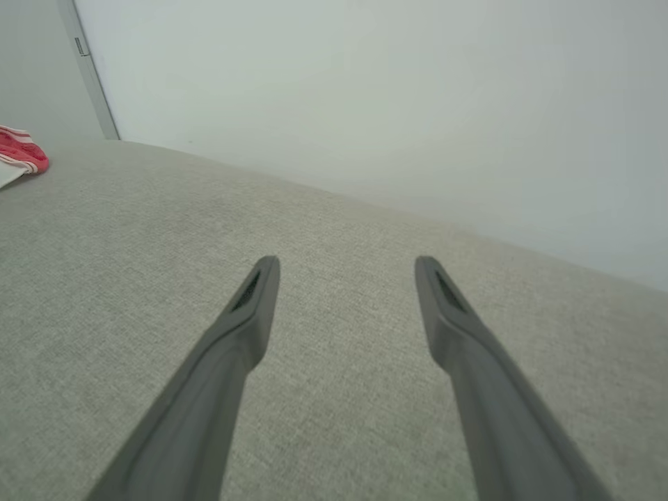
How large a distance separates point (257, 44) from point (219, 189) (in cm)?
29.5

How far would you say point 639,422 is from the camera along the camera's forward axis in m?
0.143

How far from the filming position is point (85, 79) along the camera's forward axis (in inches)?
29.44

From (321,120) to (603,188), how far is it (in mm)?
372

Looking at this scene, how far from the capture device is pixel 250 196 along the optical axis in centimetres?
33.6

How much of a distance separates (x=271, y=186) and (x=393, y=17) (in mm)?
248

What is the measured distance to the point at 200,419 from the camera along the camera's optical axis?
6.2 centimetres

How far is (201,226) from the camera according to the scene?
0.276 m

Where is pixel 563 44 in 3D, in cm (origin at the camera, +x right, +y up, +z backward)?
(22.9, 20.6, -31.9)

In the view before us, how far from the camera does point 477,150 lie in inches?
16.16

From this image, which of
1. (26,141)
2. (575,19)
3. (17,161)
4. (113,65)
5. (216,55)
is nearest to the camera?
(575,19)

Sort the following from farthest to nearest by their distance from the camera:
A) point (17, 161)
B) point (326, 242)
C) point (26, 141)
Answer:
point (26, 141) > point (17, 161) > point (326, 242)

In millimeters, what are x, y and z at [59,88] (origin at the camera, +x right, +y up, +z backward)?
(-595, 352, -715)

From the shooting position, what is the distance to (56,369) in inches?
6.48

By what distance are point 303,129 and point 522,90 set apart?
12.23 inches

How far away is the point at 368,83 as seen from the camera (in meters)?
0.443

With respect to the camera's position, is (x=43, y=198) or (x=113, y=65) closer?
(x=43, y=198)

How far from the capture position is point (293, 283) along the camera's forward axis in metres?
0.218

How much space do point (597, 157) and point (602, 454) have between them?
1.090ft

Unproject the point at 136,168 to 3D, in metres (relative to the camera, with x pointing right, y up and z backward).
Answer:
(-0.229, 0.095, -0.393)

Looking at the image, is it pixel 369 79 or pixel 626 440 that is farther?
pixel 369 79
